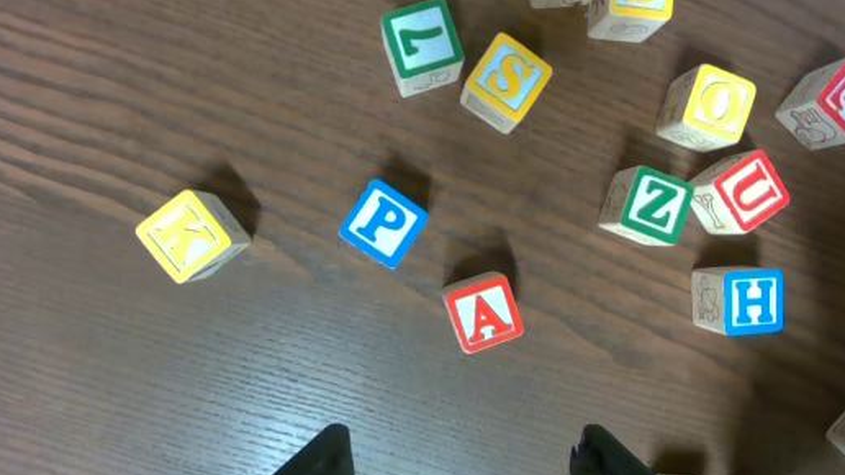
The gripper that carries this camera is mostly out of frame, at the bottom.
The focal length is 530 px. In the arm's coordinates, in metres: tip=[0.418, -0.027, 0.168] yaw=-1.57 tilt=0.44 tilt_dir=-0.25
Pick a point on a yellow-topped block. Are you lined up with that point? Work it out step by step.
Yellow-topped block: pixel (190, 235)
Spot straight below the gripper: (416, 323)
Gap right in the image ≈ -0.098 m
Gap up in the image ≈ 0.043 m
Image right, in the arm's axes = (cos(yaw), sin(yaw)) = (cos(-1.57), sin(-1.57)) = (0.001, -1.000)
Image up, in the arm's axes = (-sin(yaw), cos(yaw)) = (1.000, 0.001)
Move = gap right × image right + gap up × image up = -0.098 × (0.001, -1.000) + 0.043 × (1.000, 0.001) = (0.043, 0.098) m
New position = tip + move = (0.418, -0.027) + (0.043, 0.098) = (0.461, 0.071) m
Distance to move = √(0.043² + 0.098²) = 0.107 m
Lined up (within 0.02 m)? 0.107 ≥ 0.02, so no
